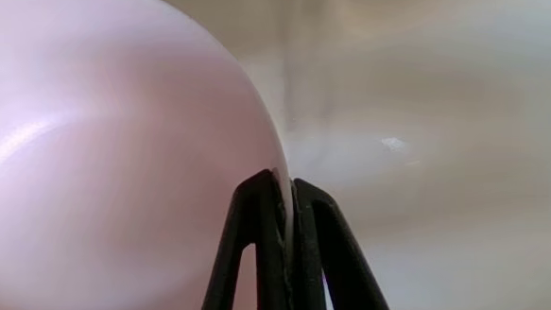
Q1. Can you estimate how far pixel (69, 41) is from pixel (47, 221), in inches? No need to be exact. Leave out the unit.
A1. 2

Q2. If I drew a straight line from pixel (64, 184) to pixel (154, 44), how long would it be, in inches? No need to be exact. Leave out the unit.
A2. 2

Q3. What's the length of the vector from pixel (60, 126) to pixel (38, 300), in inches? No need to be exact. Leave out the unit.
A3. 2

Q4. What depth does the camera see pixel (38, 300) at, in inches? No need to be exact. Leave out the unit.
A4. 7

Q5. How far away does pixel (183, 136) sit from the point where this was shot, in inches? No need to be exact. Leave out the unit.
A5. 7

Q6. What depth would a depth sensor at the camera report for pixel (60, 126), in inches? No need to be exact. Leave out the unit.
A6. 8

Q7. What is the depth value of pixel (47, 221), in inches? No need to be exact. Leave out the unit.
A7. 8

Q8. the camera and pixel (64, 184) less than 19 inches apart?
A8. yes

